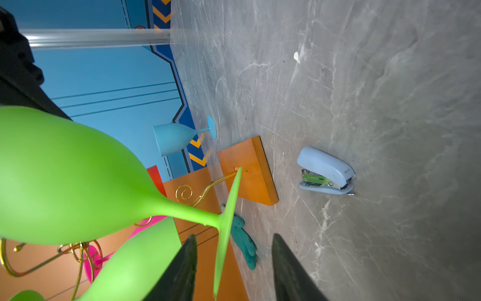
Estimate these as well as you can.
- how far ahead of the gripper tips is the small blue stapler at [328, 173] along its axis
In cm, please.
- 8.5 cm
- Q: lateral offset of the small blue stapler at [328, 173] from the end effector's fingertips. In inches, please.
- 4.0 in to the right
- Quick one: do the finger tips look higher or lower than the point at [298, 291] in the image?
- higher
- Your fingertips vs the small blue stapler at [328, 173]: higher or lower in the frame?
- lower
